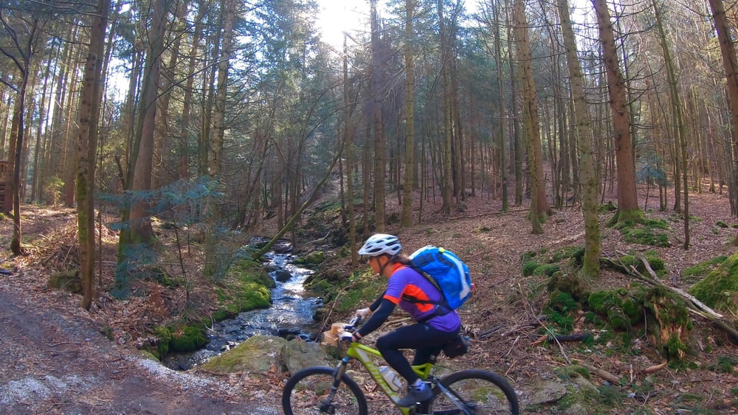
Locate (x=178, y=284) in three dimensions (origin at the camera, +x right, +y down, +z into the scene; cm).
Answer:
(-487, 199, 1115)

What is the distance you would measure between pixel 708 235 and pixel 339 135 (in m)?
16.7

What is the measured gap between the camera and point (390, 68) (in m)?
18.0

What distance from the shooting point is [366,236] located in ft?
60.4

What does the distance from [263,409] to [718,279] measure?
6.76 meters

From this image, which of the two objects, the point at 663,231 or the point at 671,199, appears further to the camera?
the point at 671,199

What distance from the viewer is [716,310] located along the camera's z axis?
6.21 meters

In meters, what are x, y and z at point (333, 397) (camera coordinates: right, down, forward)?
(-0.33, 1.80, 4.10)

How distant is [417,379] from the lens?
12.7ft

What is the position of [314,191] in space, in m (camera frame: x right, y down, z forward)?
(-2.36, -0.71, 18.91)

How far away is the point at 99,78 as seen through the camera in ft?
26.3

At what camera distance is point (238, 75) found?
51.2 ft

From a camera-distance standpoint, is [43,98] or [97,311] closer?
[97,311]

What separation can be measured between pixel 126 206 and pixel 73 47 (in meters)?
19.5

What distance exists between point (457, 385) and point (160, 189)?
7353mm

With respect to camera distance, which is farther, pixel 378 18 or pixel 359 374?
pixel 378 18

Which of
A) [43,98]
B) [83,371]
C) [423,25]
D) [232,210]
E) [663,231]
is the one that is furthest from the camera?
[232,210]

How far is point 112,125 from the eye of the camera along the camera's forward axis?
59.7 feet

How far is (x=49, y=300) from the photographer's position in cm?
830

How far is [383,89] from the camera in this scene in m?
17.3

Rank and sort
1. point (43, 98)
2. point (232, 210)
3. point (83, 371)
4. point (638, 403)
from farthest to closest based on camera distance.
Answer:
point (232, 210)
point (43, 98)
point (83, 371)
point (638, 403)

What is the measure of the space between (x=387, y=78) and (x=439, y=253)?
48.1ft

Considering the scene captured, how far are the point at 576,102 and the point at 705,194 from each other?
24022 mm
